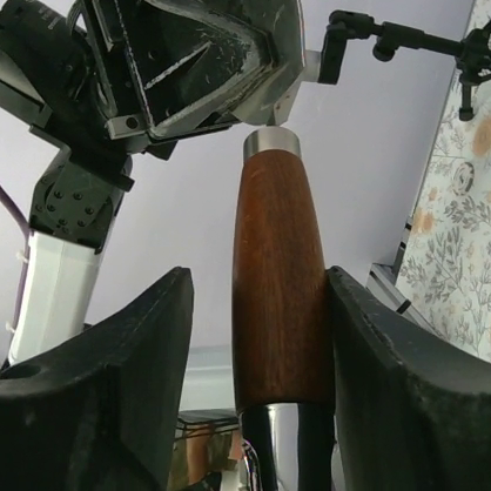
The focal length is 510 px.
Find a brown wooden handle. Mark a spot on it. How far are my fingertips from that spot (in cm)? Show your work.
Where the fingertips would meet: at (255, 277), depth ≈ 14.9 cm
Brown wooden handle: at (283, 350), depth ≈ 11.4 cm
Ahead = object depth - fingertip depth = 11.4 - 14.9 = -3.5 cm
Right of the fingertips ≈ 0.6 cm
Down from the fingertips ≈ 1.2 cm
Straight-line distance = sqrt(ahead^2 + right^2 + down^2) = sqrt((-3.5)^2 + 0.6^2 + 1.2^2) = 3.7 cm
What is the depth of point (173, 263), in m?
0.803
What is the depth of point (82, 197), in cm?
35.5
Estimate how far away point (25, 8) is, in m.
0.308
